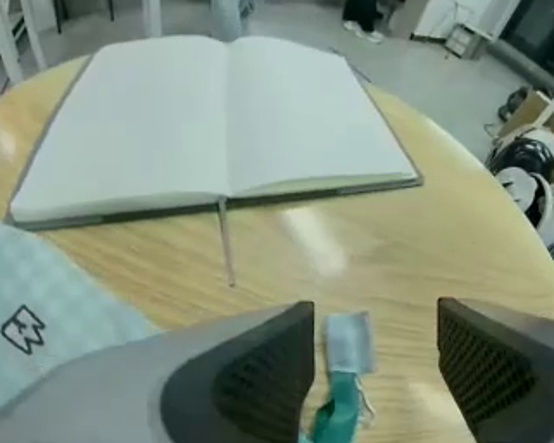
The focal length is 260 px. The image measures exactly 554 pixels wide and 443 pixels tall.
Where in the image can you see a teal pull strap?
[327,424]

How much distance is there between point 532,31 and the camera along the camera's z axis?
2.297 metres

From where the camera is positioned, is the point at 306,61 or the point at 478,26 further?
the point at 478,26

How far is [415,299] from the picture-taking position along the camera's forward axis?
0.155 meters

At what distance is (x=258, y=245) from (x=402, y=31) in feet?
11.233

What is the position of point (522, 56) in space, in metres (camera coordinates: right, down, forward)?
(4.193, -2.967, 2.661)

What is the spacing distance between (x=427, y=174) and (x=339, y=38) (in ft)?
8.240

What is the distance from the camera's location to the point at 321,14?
2.321 meters

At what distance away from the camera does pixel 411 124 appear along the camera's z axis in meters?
0.238

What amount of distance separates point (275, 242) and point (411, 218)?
0.104m

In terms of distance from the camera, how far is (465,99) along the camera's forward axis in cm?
181.9

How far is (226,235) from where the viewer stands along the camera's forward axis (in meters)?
0.173

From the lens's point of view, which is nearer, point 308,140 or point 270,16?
point 308,140

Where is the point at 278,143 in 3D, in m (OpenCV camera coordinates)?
(0.000, -0.058, 0.195)

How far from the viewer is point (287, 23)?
6.817 ft

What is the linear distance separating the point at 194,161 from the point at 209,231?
0.050 meters

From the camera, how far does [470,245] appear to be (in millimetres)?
169

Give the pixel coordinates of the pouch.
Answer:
(14, 314)
